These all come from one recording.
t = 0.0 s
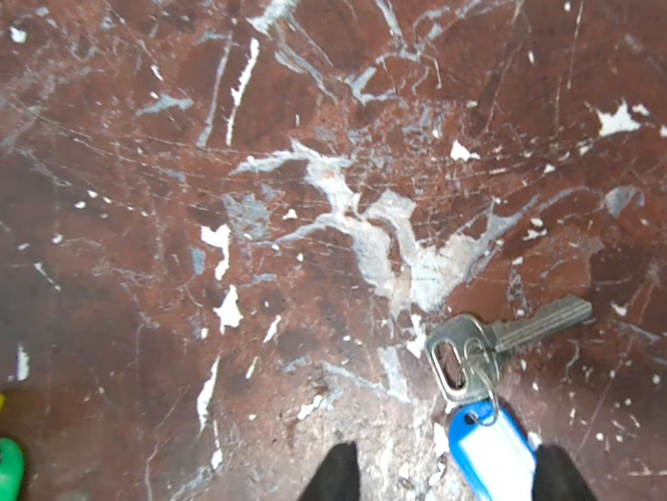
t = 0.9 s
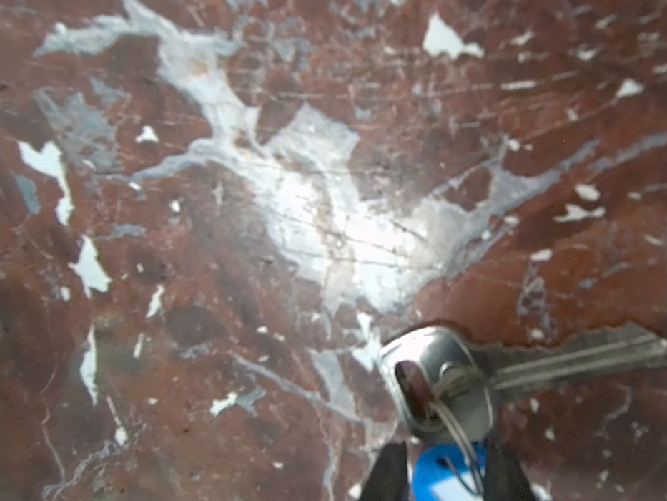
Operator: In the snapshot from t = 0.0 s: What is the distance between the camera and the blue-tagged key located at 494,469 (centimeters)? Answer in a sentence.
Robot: The blue-tagged key located at 494,469 sits about 15.3 centimeters away.
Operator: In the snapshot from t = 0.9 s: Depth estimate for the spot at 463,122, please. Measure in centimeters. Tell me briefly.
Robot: Looks like 7.5 centimeters.
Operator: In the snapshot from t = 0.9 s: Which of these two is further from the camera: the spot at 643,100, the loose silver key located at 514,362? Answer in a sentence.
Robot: My answer is the loose silver key located at 514,362.
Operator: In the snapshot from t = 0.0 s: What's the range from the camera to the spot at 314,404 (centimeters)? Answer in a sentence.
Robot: I'd estimate 17.4 centimeters.
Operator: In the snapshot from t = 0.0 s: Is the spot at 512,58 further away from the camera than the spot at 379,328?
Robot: No
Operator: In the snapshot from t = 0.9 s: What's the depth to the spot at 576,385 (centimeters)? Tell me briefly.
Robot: Roughly 8.6 centimeters from the viewpoint.
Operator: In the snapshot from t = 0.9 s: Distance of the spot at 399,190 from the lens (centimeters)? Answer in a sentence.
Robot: That's 8.5 centimeters.
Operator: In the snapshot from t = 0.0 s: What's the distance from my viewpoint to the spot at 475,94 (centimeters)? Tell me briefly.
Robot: Roughly 14.7 centimeters from the viewpoint.
